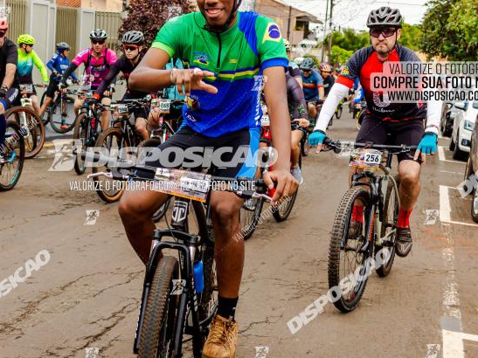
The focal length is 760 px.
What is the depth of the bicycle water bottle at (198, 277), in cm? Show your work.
Endpoints: (198, 260), (199, 293)
Actual span ≈ 17.0 cm
Apparent span = √((199 − 198)² + (293 − 260)²) = 33 px
Depth = focal length × actual span / apparent span = 760 × 17.0 / 33 = 391.5 cm
